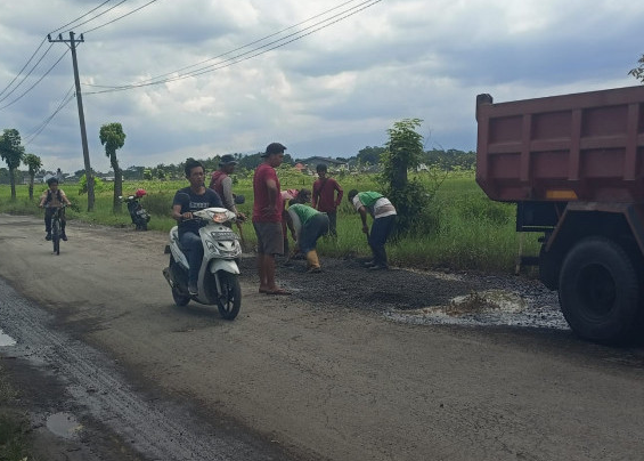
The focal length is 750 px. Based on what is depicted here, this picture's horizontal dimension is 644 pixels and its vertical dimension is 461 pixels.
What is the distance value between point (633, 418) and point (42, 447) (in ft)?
12.4

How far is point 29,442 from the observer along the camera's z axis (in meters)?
4.67

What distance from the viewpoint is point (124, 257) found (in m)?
15.3

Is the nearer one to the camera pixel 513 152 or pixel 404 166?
pixel 513 152

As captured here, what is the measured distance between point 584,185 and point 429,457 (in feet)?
13.0

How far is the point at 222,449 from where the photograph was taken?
454 cm

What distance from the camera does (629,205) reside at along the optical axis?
6.80m

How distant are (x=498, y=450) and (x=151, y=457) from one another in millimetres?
2069

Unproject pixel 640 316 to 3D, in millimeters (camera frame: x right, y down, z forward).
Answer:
(2858, 776, 6797)

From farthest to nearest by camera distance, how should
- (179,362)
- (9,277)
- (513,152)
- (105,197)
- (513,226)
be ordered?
(105,197) > (513,226) > (9,277) > (513,152) > (179,362)

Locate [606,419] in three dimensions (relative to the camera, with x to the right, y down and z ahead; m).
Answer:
(1.84, 1.22, 4.85)

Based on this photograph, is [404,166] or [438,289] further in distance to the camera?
[404,166]

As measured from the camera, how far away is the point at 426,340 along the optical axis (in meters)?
7.26

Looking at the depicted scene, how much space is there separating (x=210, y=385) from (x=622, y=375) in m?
3.25

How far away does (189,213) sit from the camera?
8977 millimetres

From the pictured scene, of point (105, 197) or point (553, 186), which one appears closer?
point (553, 186)

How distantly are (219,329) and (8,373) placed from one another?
2.33 meters

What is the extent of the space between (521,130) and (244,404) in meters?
4.40

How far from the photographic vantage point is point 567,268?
7.52 meters

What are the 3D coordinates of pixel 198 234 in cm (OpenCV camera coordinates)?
(-150, 5, 904)

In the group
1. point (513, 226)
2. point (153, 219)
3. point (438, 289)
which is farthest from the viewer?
point (153, 219)

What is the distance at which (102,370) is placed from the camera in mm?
6474

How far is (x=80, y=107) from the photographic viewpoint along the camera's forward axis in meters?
37.2
